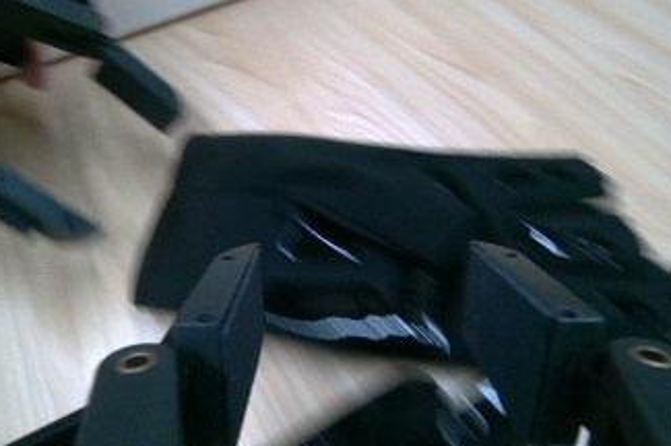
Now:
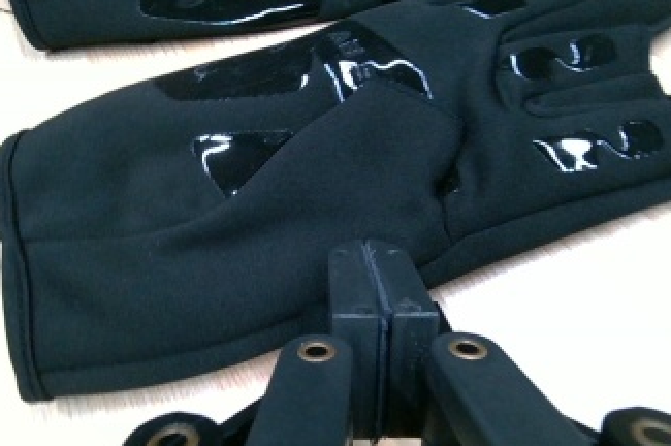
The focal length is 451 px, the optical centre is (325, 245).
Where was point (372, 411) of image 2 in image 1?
on the gripper
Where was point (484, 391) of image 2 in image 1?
on the gripper
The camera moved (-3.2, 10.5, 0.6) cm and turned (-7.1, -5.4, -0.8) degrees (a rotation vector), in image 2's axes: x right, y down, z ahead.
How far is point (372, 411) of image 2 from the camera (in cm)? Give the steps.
Match in image 1: it moves with the camera, so can't triangulate
Depth ≈ 8.0 cm
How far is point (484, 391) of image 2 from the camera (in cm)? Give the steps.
Match in image 1: it moves with the camera, so can't triangulate
Depth ≈ 6.0 cm
